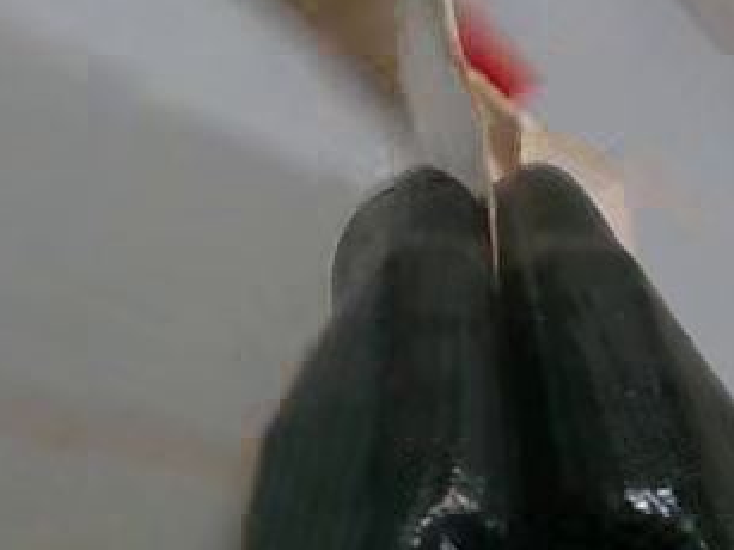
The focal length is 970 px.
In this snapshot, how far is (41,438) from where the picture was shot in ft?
0.486

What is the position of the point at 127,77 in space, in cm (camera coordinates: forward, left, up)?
(21.2, 5.3, 4.4)

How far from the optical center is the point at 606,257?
0.241ft

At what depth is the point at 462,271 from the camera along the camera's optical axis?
7.1 centimetres

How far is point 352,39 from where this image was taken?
0.905 feet

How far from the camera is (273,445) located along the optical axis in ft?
0.218

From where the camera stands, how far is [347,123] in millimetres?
264

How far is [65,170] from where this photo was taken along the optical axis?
0.600 feet

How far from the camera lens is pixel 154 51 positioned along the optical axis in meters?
0.225

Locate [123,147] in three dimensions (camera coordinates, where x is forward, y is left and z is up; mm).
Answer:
(197, 50, 26)

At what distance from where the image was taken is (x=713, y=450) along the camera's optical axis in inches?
2.48
